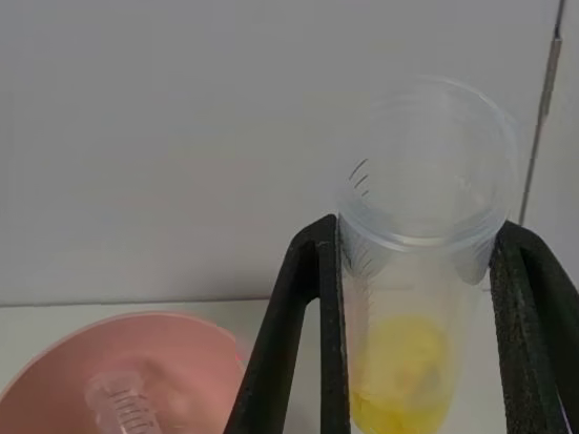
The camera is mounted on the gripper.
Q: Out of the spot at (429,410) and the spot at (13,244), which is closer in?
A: The spot at (429,410)
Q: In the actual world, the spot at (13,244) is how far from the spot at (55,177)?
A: 3.0 inches
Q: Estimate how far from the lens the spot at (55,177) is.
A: 16.0 inches
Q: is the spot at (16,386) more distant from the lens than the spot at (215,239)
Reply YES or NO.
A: NO
